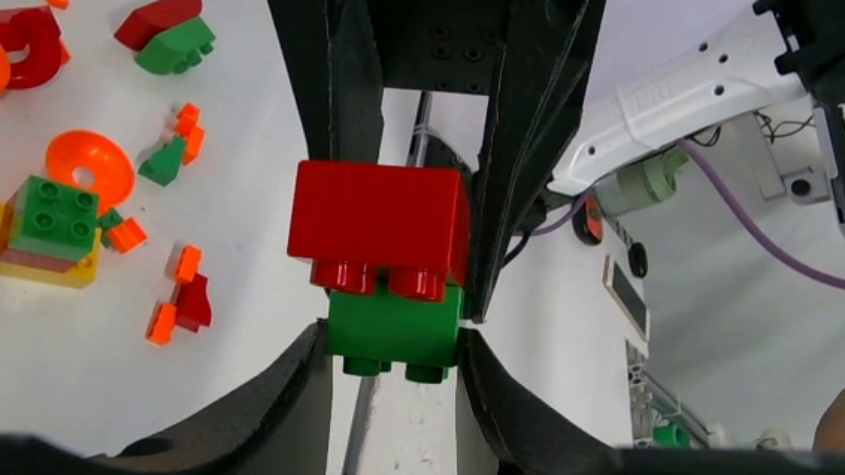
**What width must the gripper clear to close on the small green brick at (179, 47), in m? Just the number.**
0.032

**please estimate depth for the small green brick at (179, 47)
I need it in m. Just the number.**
0.395

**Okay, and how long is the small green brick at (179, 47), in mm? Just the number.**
55

